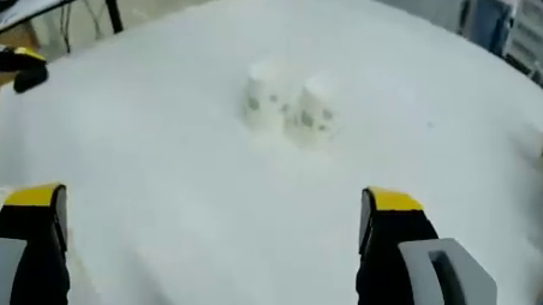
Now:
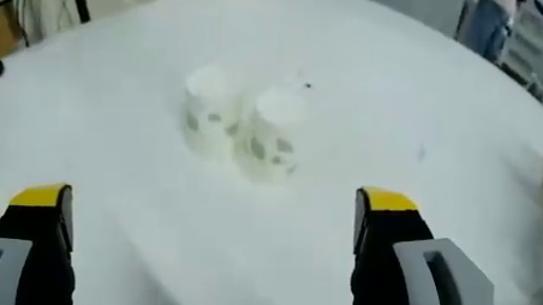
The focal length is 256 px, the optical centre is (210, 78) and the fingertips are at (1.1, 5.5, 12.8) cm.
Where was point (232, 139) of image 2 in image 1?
[283, 116]
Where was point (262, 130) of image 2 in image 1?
[311, 104]
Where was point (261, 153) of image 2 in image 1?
[309, 122]
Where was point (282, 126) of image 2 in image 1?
[326, 100]
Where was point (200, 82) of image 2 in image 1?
[260, 70]
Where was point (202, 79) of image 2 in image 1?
[261, 69]
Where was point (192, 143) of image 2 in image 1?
[249, 122]
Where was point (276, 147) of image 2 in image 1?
[322, 116]
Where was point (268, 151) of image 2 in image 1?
[315, 120]
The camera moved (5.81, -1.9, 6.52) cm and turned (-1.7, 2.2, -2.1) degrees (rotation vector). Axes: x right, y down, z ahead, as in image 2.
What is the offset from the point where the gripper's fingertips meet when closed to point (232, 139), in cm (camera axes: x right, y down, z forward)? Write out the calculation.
Same point in image 1: (283, 116)
Lens distortion: too large to triangulate
Depth by eye ≈ 25.8 cm
Right of the camera ≈ 2.2 cm
Down from the camera ≈ 6.4 cm
From the fingertips = (right, down, depth) - fingertips = (2.2, 6.4, 25.8) - (1.1, 5.5, 12.8) = (1.1, 0.9, 13.0) cm
Between the fingers? no
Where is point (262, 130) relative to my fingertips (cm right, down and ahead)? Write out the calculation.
Same point in image 1: (311, 104)
Lens distortion: too large to triangulate
Depth by eye ≈ 21.4 cm
Right of the camera ≈ 4.4 cm
Down from the camera ≈ 4.5 cm
From the fingertips = (right, down, depth) - fingertips = (4.4, 4.5, 21.4) - (1.1, 5.5, 12.8) = (3.3, -1.0, 8.6) cm
Between the fingers? no
